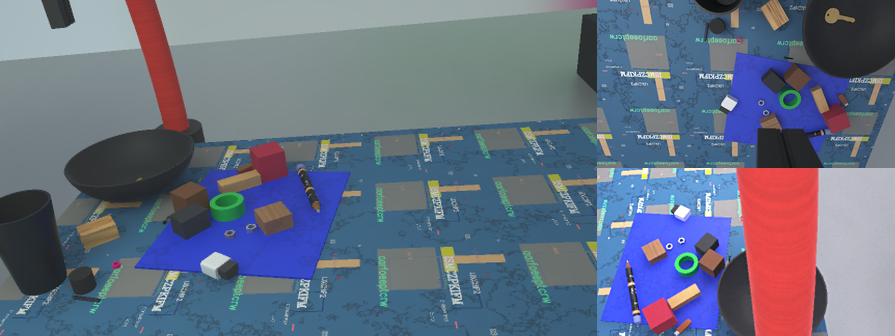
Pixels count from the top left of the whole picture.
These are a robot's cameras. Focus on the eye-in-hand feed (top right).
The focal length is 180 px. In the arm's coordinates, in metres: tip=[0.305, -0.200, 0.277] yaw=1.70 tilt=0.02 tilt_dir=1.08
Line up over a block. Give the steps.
Block: at (774, 14)
Going straight down, the gripper lands at: (754, 43)
Offset right in the picture ~ 0.032 m
Offset up in the picture ~ 0.055 m
Picture right, in the arm's axes = (cos(yaw), sin(yaw)) = (cos(1.70), sin(1.70)) = (-0.129, 0.992)
Picture up, in the arm's axes = (-sin(yaw), cos(yaw)) = (-0.992, -0.129)
Move = offset right * picture right + offset up * picture up = 0.032 * (-0.129, 0.992) + 0.055 * (-0.992, -0.129) = (-0.059, 0.025) m
New position = tip + move = (0.305, -0.200) + (-0.059, 0.025) = (0.246, -0.175) m
Length of the move = sqrt((-0.059)**2 + 0.025**2) = 0.064 m
Lined up already (within 0.02 m)? 0.064 >= 0.02, so no
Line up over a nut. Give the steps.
Nut: at (737, 40)
Going straight down, the gripper lands at: (754, 43)
Offset right in the picture ~ -0.037 m
Offset up in the picture ~ 0.006 m
Picture right, in the arm's axes = (cos(yaw), sin(yaw)) = (cos(1.70), sin(1.70)) = (-0.129, 0.992)
Picture up, in the arm's axes = (-sin(yaw), cos(yaw)) = (-0.992, -0.129)
Move = offset right * picture right + offset up * picture up = -0.037 * (-0.129, 0.992) + 0.006 * (-0.992, -0.129) = (-0.001, -0.037) m
New position = tip + move = (0.305, -0.200) + (-0.001, -0.037) = (0.304, -0.237) m
Length of the move = sqrt((-0.001)**2 + (-0.037)**2) = 0.037 m
Lined up already (within 0.02 m)? 0.037 >= 0.02, so no
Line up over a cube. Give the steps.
Cube: at (796, 77)
Going straight down, the gripper lands at: (754, 43)
Offset right in the picture ~ 0.082 m
Offset up in the picture ~ -0.057 m
Picture right, in the arm's axes = (cos(yaw), sin(yaw)) = (cos(1.70), sin(1.70)) = (-0.129, 0.992)
Picture up, in the arm's axes = (-sin(yaw), cos(yaw)) = (-0.992, -0.129)
Move = offset right * picture right + offset up * picture up = 0.082 * (-0.129, 0.992) + (-0.057) * (-0.992, -0.129) = (0.046, 0.089) m
New position = tip + move = (0.305, -0.200) + (0.046, 0.089) = (0.351, -0.111) m
Length of the move = sqrt(0.046**2 + 0.089**2) = 0.100 m
Lined up already (within 0.02 m)? 0.100 >= 0.02, so no
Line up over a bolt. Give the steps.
Bolt: at (787, 57)
Going straight down, the gripper lands at: (754, 43)
Offset right in the picture ~ 0.069 m
Offset up in the picture ~ -0.027 m
Picture right, in the arm's axes = (cos(yaw), sin(yaw)) = (cos(1.70), sin(1.70)) = (-0.129, 0.992)
Picture up, in the arm's axes = (-sin(yaw), cos(yaw)) = (-0.992, -0.129)
Move = offset right * picture right + offset up * picture up = 0.069 * (-0.129, 0.992) + (-0.027) * (-0.992, -0.129) = (0.018, 0.072) m
New position = tip + move = (0.305, -0.200) + (0.018, 0.072) = (0.323, -0.128) m
Length of the move = sqrt(0.018**2 + 0.072**2) = 0.074 m
Lined up already (within 0.02 m)? 0.074 >= 0.02, so no
